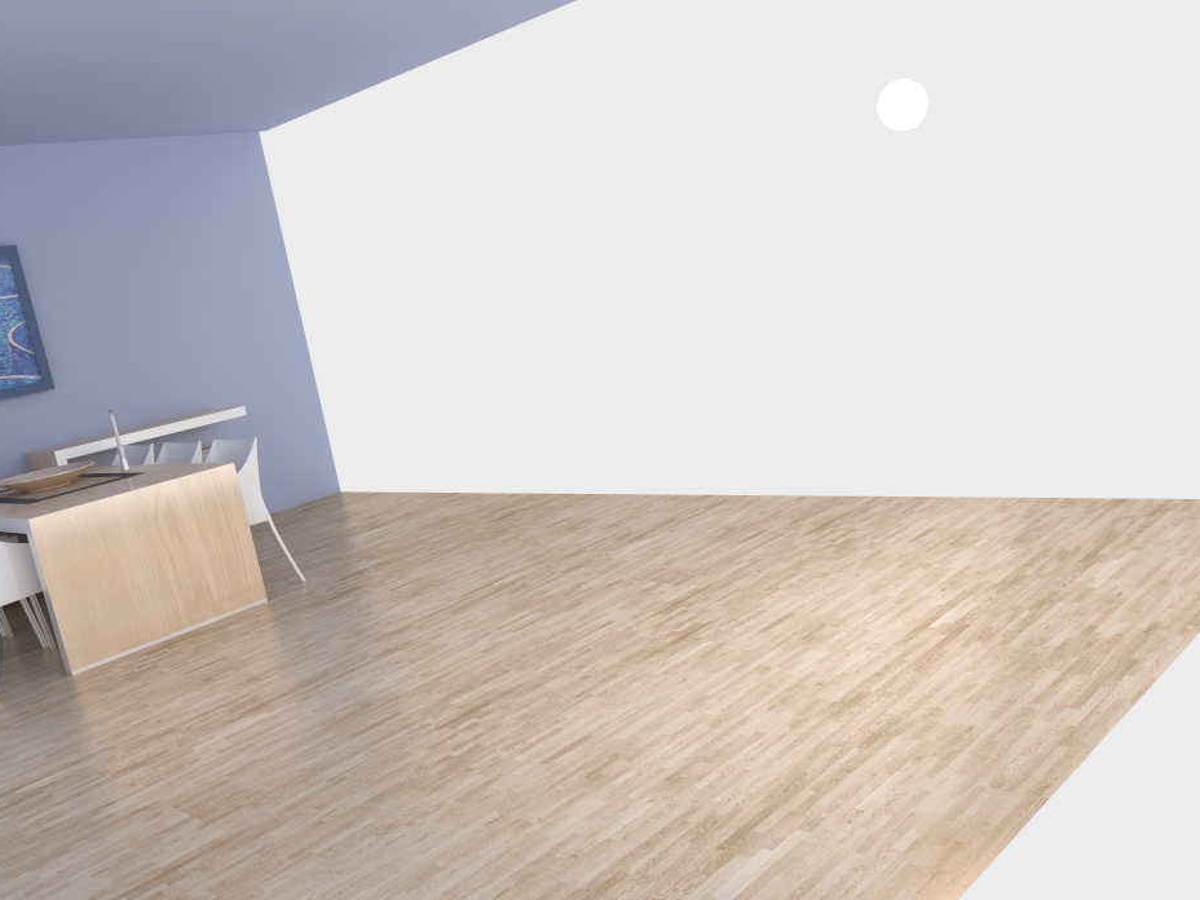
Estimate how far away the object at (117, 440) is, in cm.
618.8
